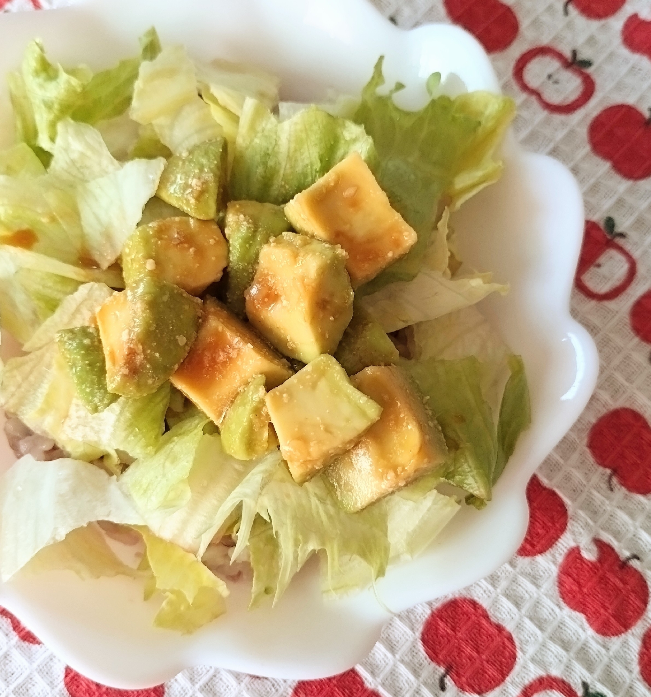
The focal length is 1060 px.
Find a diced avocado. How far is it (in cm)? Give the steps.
Pixel: (388, 442)
Edges: (359, 510), (410, 385)
Apparent size = √((410 − 359)² + (510 − 385)²) = 135 px
Physical size ≈ 3.2 cm
Distance = focal length × physical size / apparent size = 1060 × 3.2 / 135 = 25.1 cm
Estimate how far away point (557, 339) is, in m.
0.279
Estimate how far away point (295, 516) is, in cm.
25.9
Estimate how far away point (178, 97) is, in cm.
27.6
